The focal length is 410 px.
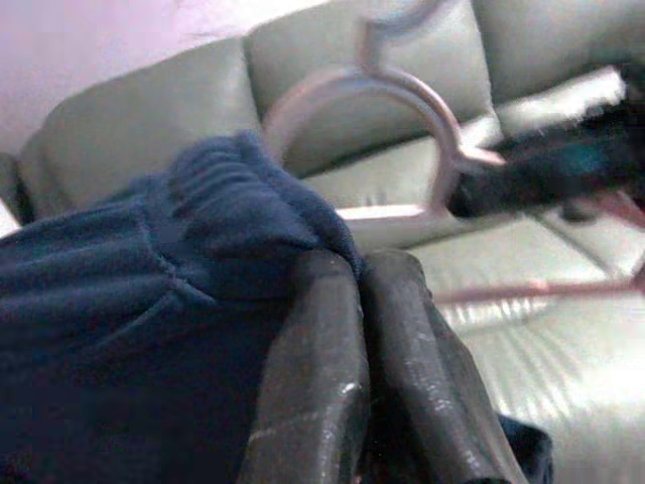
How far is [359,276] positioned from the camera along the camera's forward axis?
8.0 centimetres

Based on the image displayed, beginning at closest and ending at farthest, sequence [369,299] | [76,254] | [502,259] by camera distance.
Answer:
[369,299] → [76,254] → [502,259]

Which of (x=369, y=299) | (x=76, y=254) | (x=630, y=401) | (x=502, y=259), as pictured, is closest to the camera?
(x=369, y=299)

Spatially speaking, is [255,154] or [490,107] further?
[490,107]

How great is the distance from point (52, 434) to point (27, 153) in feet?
3.178

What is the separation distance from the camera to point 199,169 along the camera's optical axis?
0.105 meters

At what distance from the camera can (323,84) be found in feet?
0.513

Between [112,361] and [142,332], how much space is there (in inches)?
0.49

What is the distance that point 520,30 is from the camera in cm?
82.6

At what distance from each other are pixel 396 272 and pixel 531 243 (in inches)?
31.05

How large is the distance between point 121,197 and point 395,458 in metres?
0.095

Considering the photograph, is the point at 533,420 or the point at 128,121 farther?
the point at 128,121

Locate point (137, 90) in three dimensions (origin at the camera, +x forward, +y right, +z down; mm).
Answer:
(832, -386, -316)

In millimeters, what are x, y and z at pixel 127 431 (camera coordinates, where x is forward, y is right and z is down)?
(101, -49, 47)

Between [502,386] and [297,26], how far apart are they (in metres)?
0.764

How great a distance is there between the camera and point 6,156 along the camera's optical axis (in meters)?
0.891

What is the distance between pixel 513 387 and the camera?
0.507 metres

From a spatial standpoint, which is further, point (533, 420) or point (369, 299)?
point (533, 420)

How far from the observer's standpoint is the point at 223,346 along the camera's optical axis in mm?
93

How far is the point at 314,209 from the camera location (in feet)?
0.277

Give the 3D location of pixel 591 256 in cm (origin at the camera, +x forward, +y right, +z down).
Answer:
(68.2, 44.8, 2.2)

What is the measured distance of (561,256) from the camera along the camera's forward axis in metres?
0.706

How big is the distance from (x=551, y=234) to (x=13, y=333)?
0.848m
